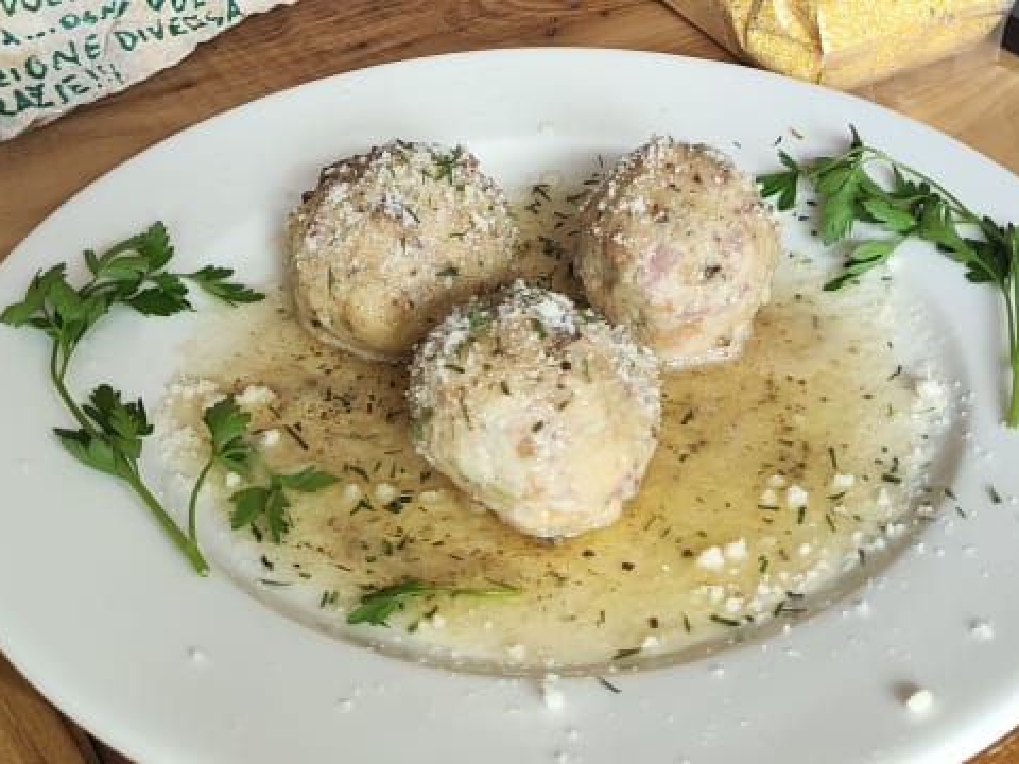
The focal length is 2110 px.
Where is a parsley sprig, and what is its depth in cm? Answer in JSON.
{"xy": [73, 325], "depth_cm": 53.2}
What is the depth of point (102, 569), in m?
0.476
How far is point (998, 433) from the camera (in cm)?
50.9
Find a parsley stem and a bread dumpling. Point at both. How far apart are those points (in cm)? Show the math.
Parsley stem: at (168, 523), depth ≈ 48.7 cm
Bread dumpling: at (538, 410), depth ≈ 48.4 cm
Gap in the image plane ≈ 8.9 cm
Depth gap = 48.7 - 48.4 = 0.3 cm
Distance = √(gap in the image plane² + depth gap²) = √(8.9² + 0.3²) = 8.9 cm
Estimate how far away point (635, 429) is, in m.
0.495
